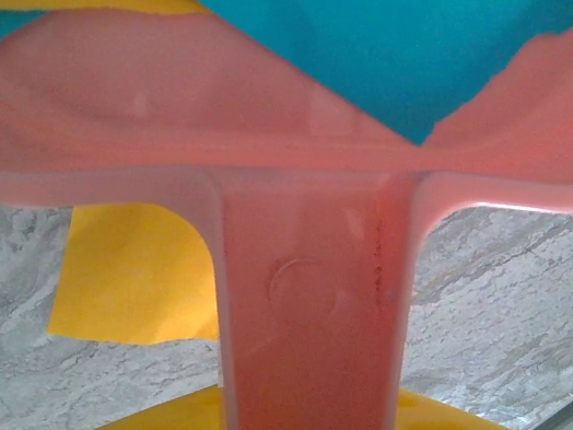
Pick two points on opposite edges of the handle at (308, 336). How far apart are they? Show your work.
Real span ≈ 2.5 cm
Opposite edges: (221, 336), (404, 336)
Apparent span = 404 − 221 = 183 px
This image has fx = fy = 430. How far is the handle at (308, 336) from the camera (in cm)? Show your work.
Distance from the camera = focal length × real span ÷ apparent span = 430 × 2.5 ÷ 183 = 5.9 cm
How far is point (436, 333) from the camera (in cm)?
15.6
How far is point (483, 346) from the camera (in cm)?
16.5
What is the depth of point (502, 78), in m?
0.09
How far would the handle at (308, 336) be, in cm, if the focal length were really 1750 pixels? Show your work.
Distance from the camera = focal length × real span ÷ apparent span = 1750 × 2.5 ÷ 183 = 23.9 cm
